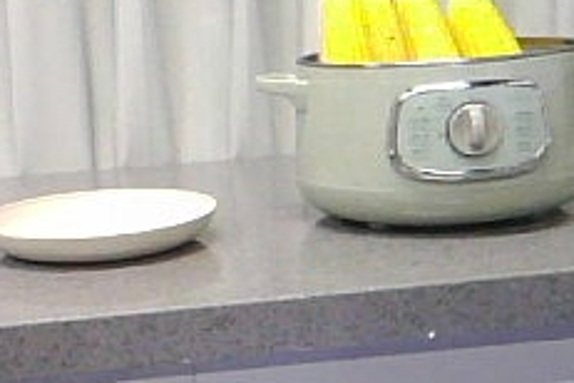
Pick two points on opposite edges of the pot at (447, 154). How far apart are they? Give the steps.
True size ≈ 12.1 cm
Edge pixels: (440, 60), (453, 221)
Size in pixels = sqrt((453 - 440)^2 + (221 - 60)^2) = 162 px
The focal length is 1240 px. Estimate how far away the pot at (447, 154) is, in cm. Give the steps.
Depth = focal length * true size / size in pixels = 1240 * 12.1 / 162 = 92.6 cm
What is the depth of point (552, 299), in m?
0.843
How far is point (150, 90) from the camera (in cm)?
140.0
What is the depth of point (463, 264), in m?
0.874
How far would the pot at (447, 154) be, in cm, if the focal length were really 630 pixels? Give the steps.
Depth = focal length * true size / size in pixels = 630 * 12.1 / 162 = 47.1 cm
